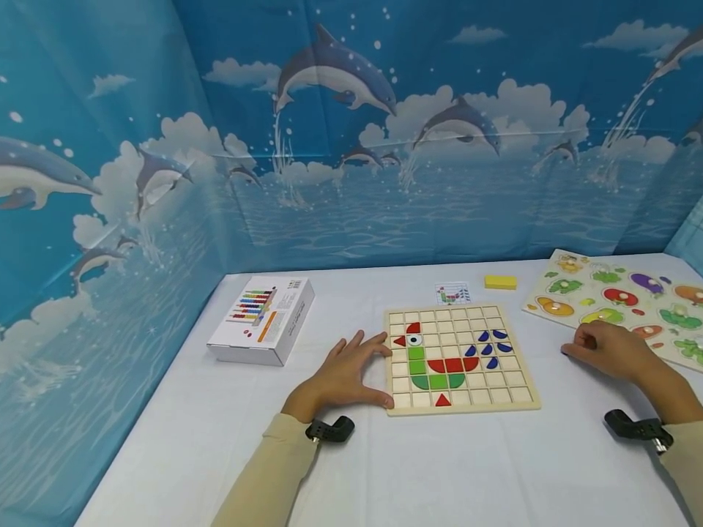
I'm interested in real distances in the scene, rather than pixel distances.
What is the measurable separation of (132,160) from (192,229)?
191mm

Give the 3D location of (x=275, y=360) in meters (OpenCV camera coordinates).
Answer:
(-0.129, 0.184, 0.609)

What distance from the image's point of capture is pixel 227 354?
0.624 metres

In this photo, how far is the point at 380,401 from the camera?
0.523 meters

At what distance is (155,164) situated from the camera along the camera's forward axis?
558mm

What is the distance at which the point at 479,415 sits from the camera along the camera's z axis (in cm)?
49.0

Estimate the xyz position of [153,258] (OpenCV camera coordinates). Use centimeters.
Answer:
(-31.1, -0.8, 58.1)

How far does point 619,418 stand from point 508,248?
0.431 meters

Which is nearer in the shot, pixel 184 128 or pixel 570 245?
pixel 184 128

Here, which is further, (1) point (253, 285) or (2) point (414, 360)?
(1) point (253, 285)

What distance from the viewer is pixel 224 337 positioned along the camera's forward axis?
2.033 feet

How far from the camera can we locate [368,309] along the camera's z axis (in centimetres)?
69.9

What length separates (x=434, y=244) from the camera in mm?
783

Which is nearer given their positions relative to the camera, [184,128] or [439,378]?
[439,378]

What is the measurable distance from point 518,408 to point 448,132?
0.504 metres

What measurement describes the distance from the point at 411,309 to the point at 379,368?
15.0cm

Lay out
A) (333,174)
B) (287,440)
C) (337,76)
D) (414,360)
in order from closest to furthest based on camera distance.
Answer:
(287,440) < (337,76) < (414,360) < (333,174)

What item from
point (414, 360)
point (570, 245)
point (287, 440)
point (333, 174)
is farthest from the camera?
point (570, 245)

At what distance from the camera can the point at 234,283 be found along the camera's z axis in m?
0.835

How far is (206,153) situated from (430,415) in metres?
0.618

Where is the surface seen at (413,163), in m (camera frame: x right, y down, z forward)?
(0.116, -0.206, 0.637)

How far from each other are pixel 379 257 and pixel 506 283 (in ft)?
0.953

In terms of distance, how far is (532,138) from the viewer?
588 mm
